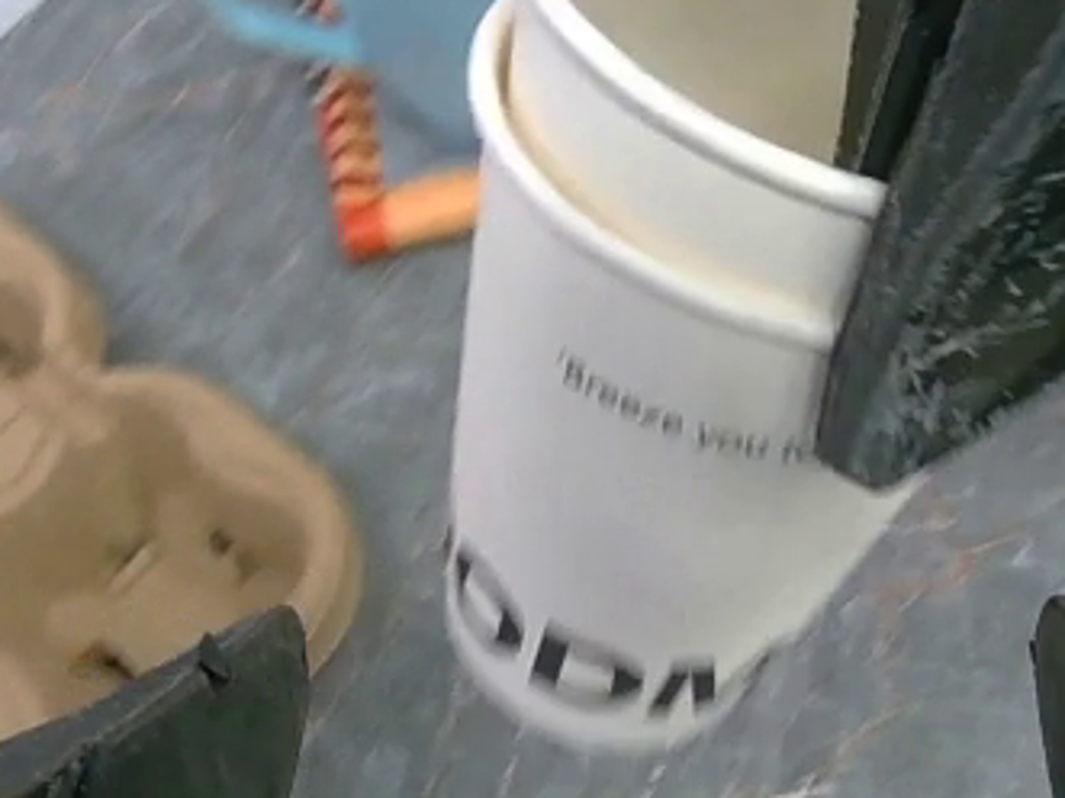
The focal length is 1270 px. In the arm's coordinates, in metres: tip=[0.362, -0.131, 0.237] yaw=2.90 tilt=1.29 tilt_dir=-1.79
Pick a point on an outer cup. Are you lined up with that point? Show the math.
Outer cup: at (654, 535)
Where the gripper would land if it went straight down: (706, 737)
Offset right in the image ~ -0.003 m
Offset up in the image ~ 0.015 m
Image right, in the arm's axes = (cos(yaw), sin(yaw)) = (cos(2.90), sin(2.90)) = (-0.971, 0.239)
Image up, in the arm's axes = (-sin(yaw), cos(yaw)) = (-0.239, -0.971)
Move = offset right * image right + offset up * image up = -0.003 * (-0.971, 0.239) + 0.015 * (-0.239, -0.971) = (-0.001, -0.015) m
Target = tip + move = (0.362, -0.131) + (-0.001, -0.015) = (0.361, -0.146) m
Length of the move = sqrt((-0.001)**2 + (-0.015)**2) = 0.015 m
Lined up (within 0.02 m)? 0.015 < 0.02, so yes
